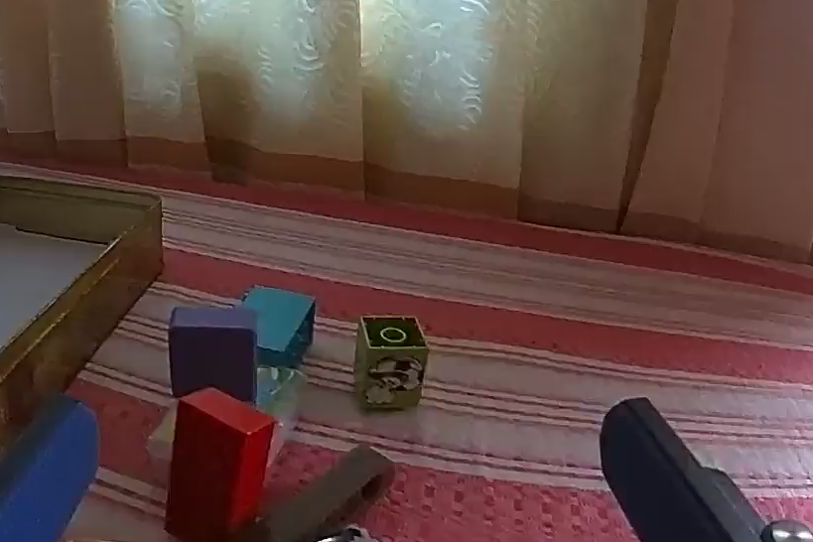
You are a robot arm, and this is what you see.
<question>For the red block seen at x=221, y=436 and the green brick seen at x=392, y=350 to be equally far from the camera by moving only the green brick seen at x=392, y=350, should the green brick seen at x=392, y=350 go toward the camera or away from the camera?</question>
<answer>toward the camera</answer>
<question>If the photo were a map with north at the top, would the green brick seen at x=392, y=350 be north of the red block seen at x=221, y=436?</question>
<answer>yes</answer>
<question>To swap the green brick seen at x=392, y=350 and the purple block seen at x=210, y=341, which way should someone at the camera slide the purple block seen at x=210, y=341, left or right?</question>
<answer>right</answer>
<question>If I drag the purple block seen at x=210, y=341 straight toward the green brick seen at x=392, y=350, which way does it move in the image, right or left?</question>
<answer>right</answer>
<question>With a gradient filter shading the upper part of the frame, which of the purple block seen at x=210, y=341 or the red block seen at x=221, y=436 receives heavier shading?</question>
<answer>the purple block</answer>
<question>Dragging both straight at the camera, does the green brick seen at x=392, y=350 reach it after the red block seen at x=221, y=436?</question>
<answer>yes</answer>
